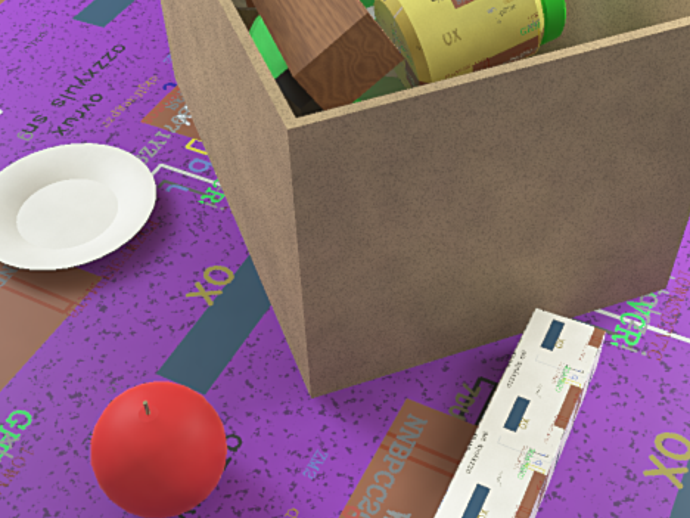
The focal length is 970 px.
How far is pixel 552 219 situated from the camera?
1.916ft

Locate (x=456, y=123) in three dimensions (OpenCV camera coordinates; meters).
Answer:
(0.057, -0.070, 0.502)

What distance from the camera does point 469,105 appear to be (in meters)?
0.497

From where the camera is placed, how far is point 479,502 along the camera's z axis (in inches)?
20.77

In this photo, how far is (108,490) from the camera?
20.91 inches

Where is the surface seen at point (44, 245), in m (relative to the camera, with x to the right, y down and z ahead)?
(-0.227, -0.010, 0.722)

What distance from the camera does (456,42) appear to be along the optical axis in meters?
0.584

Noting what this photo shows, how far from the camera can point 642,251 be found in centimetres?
64.0

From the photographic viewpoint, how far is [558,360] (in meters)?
0.593

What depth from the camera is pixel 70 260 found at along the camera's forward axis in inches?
27.45

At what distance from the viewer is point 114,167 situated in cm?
77.2

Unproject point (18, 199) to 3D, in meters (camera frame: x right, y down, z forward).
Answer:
(-0.259, -0.047, 0.756)
